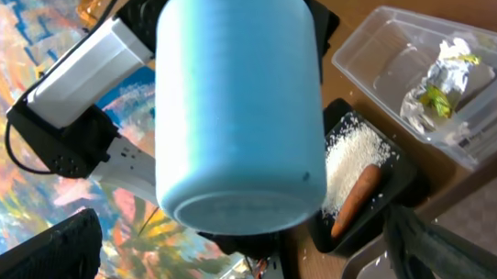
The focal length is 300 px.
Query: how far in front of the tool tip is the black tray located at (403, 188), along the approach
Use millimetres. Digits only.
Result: 242
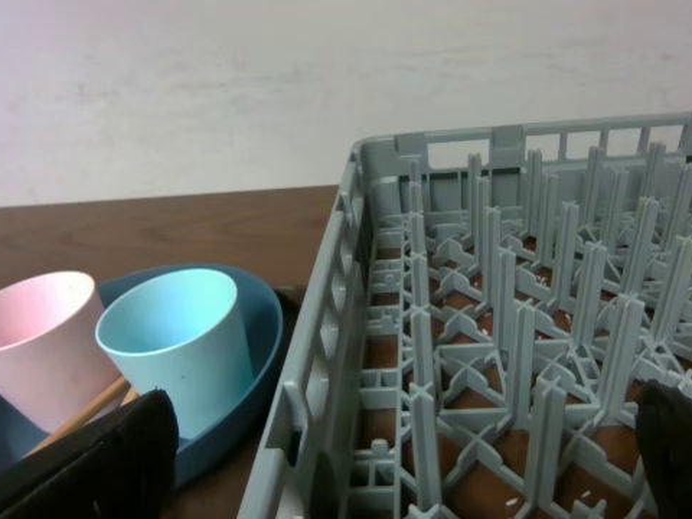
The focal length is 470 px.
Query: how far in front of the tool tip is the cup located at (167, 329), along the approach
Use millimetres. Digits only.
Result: 177
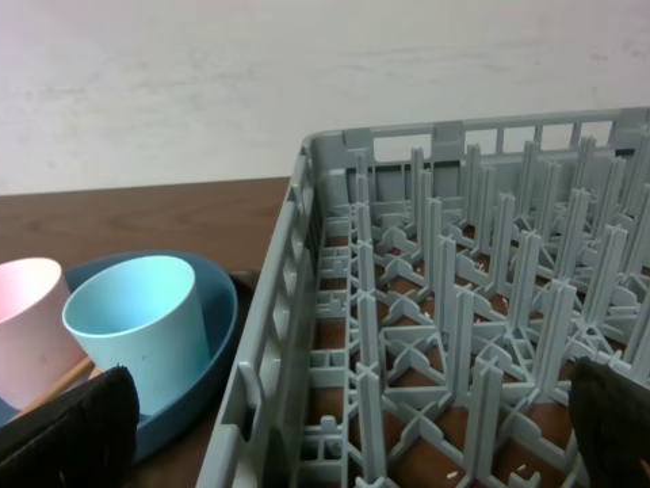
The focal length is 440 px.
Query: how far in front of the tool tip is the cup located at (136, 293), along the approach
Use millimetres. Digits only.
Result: 180
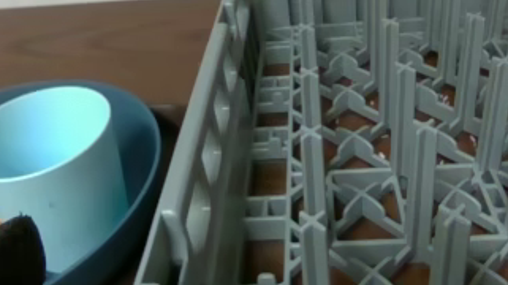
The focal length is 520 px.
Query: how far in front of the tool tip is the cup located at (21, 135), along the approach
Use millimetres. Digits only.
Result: 174
